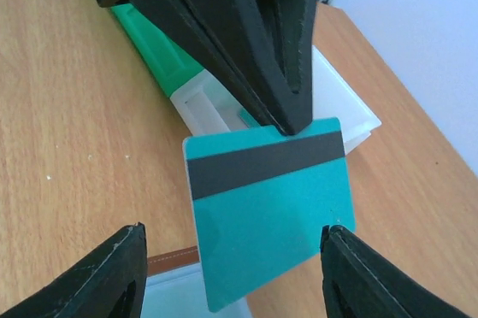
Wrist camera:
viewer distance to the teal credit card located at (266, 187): 0.118 m.
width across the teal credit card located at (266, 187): 0.052 m.
